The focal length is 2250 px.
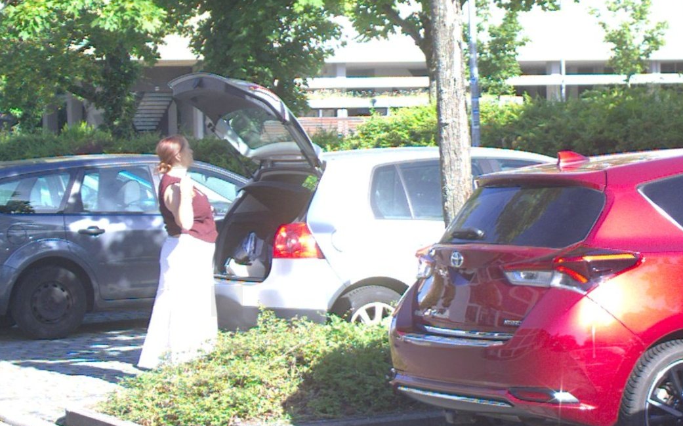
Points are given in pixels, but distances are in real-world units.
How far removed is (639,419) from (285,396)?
2.99m

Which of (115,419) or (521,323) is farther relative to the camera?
(115,419)

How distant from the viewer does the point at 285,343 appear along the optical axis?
1257cm

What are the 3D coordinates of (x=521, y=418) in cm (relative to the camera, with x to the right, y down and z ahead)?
(80, 91, 1007)

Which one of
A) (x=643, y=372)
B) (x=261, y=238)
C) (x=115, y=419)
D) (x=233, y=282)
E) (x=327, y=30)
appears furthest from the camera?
(x=327, y=30)

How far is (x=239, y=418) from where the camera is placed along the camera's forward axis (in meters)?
12.1

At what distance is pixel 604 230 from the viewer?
10.1 metres

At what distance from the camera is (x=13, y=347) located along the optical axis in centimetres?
1889

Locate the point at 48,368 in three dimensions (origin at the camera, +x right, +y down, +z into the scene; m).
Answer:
(-2.20, 1.16, 16.84)

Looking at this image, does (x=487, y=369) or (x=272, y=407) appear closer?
(x=487, y=369)

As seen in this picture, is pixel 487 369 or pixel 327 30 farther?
pixel 327 30

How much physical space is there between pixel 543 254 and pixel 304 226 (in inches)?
175

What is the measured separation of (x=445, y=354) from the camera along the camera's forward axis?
34.3ft

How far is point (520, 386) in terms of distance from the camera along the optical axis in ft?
32.5

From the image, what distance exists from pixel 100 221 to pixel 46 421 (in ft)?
17.1

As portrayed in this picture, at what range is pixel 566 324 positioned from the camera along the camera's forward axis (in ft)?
31.9

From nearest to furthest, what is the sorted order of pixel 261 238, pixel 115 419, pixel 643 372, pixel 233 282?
pixel 643 372, pixel 115 419, pixel 233 282, pixel 261 238

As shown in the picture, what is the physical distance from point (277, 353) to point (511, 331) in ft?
8.78

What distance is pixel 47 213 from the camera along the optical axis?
19253mm

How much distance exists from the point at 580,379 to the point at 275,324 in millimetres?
5084

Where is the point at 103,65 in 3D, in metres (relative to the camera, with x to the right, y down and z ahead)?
(-4.73, -2.93, 44.65)

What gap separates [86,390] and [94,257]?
3.65 meters

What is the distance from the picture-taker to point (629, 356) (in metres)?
9.69
